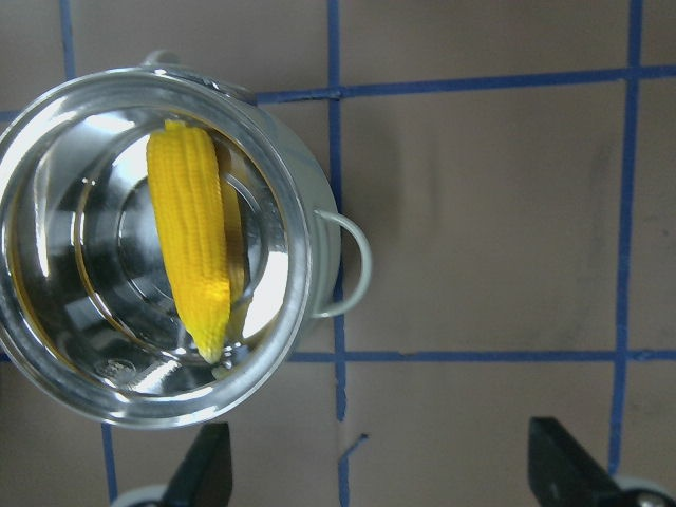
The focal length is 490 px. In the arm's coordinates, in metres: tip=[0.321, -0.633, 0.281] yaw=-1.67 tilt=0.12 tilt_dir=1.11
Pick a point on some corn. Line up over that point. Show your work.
Corn: pixel (184, 180)
Going straight down, the gripper lands at: (392, 299)
Gap right in the picture: about -0.145 m
Gap up in the picture: about 0.103 m
Picture right, in the arm's axes = (cos(yaw), sin(yaw)) = (cos(-1.67), sin(-1.67)) = (-0.099, -0.995)
Picture up, in the arm's axes = (-sin(yaw), cos(yaw)) = (0.995, -0.099)
Move = gap right * picture right + gap up * picture up = -0.145 * (-0.099, -0.995) + 0.103 * (0.995, -0.099) = (0.117, 0.134) m
Target = tip + move = (0.321, -0.633) + (0.117, 0.134) = (0.438, -0.499) m
Length of the move = sqrt(0.117^2 + 0.134^2) = 0.178 m
Already lined up (within 0.02 m)? 0.178 >= 0.02, so no
